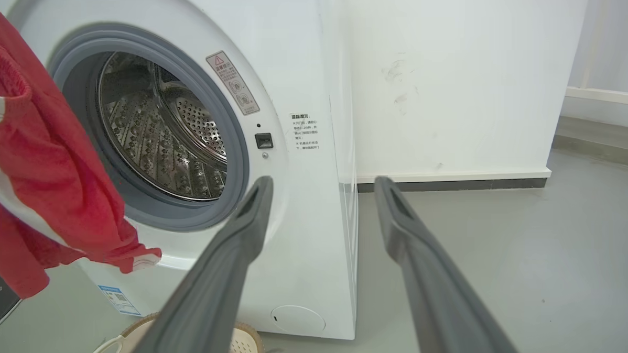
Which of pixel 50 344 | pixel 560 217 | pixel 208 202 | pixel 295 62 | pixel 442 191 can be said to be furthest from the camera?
pixel 442 191

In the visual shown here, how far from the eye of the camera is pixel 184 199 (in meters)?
0.566

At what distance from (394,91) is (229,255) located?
2.913 feet

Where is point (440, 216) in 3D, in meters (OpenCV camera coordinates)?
(0.435, 0.136, 0.885)

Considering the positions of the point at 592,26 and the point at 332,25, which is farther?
the point at 592,26

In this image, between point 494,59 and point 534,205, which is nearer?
point 494,59

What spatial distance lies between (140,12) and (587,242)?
1.127m

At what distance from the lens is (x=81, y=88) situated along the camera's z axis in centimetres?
41.9

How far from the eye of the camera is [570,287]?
591 mm

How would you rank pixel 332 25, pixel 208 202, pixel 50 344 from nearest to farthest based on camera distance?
pixel 332 25, pixel 208 202, pixel 50 344

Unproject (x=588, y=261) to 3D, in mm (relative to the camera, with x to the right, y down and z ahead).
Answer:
(725, 227, 639)

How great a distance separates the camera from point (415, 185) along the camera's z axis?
39.61 inches

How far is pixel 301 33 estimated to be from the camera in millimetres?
267

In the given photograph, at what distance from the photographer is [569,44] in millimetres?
699

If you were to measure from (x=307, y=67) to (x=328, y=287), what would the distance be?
14.84 inches

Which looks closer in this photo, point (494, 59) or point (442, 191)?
point (494, 59)

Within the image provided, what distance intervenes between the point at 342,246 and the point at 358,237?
0.459 meters

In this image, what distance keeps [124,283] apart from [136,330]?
0.439ft

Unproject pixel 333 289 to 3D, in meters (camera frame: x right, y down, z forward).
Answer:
(0.035, 0.206, 0.476)

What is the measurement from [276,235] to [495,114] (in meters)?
0.830

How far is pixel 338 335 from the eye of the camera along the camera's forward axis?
55.6 centimetres

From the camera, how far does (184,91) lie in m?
0.771

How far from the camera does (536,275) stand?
636 mm
